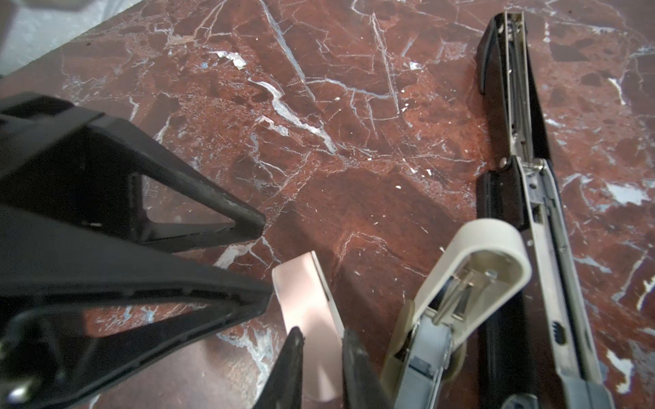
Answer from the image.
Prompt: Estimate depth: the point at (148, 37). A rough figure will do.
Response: I'd say 29 centimeters.

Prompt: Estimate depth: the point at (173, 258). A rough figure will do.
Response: I'd say 7 centimeters.

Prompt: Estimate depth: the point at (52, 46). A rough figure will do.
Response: I'd say 33 centimeters.

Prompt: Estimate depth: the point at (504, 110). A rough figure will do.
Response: I'd say 16 centimeters.

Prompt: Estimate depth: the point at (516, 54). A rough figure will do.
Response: I'd say 17 centimeters.

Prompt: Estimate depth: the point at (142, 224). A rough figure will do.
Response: I'd say 12 centimeters.

